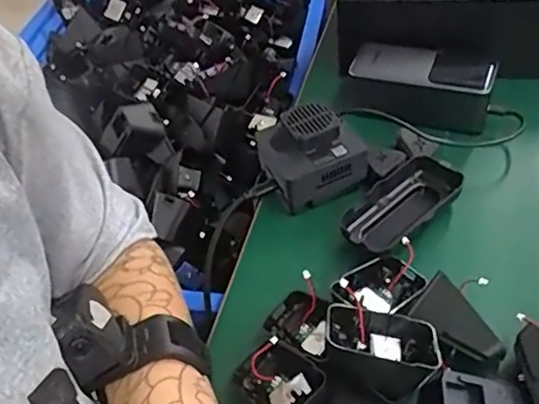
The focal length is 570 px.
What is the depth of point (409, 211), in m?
0.46
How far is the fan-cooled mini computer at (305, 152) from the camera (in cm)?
50.3
